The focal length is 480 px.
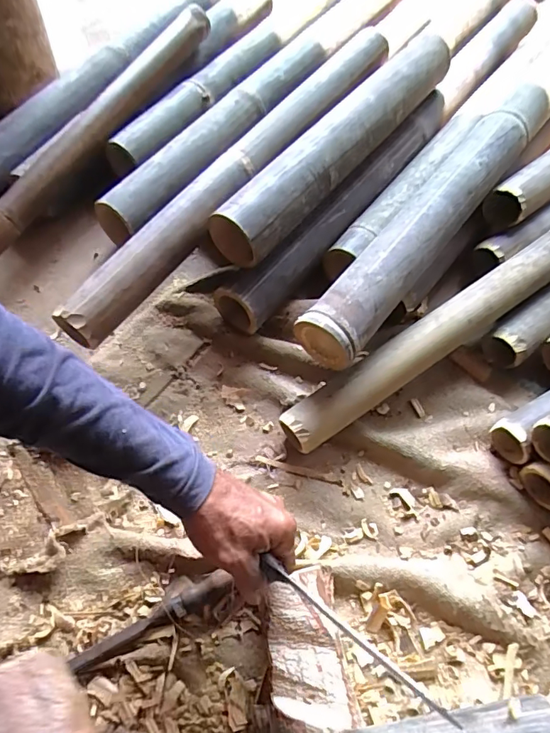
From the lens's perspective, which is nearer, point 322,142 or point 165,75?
point 322,142

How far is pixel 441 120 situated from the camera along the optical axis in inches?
30.59

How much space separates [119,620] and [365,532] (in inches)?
10.92

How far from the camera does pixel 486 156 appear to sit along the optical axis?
0.634 m

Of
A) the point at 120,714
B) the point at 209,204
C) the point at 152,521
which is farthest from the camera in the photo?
the point at 209,204

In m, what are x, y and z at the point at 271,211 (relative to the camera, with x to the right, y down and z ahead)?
(-0.005, -0.179, 0.568)

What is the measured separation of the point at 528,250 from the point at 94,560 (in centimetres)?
63.6

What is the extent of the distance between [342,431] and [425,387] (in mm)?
139

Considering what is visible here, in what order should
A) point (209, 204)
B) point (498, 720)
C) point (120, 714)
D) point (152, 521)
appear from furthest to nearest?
point (209, 204), point (152, 521), point (120, 714), point (498, 720)

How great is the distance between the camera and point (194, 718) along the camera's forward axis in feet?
1.412

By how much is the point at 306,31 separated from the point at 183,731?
1.016 meters

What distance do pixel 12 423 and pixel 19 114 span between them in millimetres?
580

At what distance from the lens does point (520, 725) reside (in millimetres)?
339

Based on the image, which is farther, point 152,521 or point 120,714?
point 152,521

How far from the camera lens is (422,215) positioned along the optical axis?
1.910ft

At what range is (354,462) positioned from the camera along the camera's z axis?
1.841ft

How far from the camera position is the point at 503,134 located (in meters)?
0.649

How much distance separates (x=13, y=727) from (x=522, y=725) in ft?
1.152

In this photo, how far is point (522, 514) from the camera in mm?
532

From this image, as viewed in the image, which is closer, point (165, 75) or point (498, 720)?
point (498, 720)

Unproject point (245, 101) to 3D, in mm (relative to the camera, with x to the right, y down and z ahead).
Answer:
(-44, -390, 735)

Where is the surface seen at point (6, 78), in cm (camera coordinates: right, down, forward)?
(-41.5, -44.3, 76.3)

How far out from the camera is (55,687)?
28.7 cm
